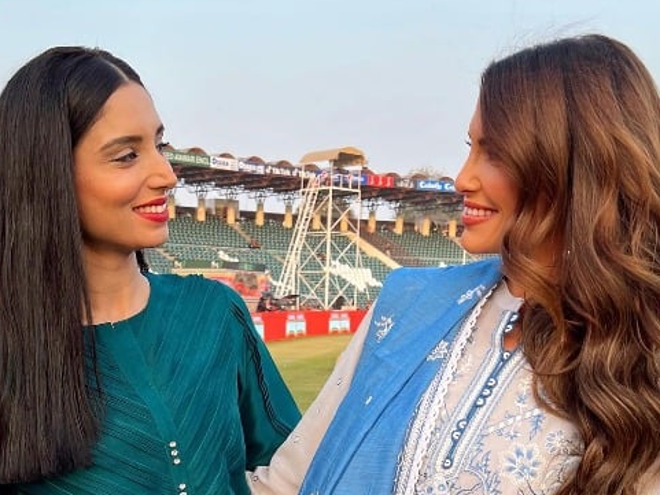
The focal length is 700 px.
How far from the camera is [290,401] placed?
1.75 m

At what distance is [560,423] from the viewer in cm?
118

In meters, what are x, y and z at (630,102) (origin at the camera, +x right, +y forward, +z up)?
(0.50, 1.20, 0.24)

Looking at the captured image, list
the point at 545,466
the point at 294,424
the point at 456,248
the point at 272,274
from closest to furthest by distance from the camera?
the point at 545,466, the point at 294,424, the point at 272,274, the point at 456,248

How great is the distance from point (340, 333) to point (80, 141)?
1948 centimetres

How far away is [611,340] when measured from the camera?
119 centimetres

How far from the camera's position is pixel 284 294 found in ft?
96.0

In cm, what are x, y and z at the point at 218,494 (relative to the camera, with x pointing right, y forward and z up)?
(-23, 140, -50)

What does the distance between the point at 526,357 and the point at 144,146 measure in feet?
2.70

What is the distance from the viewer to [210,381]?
1.44 metres

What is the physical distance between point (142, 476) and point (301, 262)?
32508 mm

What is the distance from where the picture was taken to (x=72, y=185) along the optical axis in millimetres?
1261

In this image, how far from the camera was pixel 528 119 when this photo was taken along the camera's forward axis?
1.17 m

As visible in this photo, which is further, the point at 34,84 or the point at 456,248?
the point at 456,248

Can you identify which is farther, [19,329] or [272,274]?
[272,274]

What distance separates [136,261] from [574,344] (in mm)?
951

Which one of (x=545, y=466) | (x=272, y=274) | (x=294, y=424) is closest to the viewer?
(x=545, y=466)

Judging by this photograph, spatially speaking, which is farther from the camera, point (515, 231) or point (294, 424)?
point (294, 424)

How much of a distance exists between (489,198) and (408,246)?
119 feet

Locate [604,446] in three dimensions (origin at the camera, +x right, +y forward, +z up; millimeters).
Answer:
(439, 1140, -319)

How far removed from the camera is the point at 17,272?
127 cm

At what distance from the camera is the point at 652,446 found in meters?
1.17

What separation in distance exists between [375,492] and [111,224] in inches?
27.5
